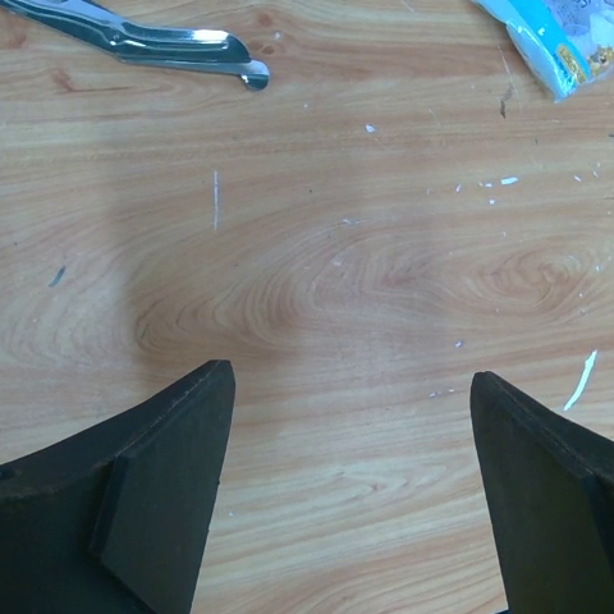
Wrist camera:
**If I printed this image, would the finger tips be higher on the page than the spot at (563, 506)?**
Yes.

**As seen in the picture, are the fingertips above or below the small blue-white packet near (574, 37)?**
In the picture, the fingertips are below the small blue-white packet near (574, 37).

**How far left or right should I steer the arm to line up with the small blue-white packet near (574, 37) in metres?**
Should be 0.094 m to the right.

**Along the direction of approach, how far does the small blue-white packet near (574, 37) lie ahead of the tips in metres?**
Approx. 0.163 m.

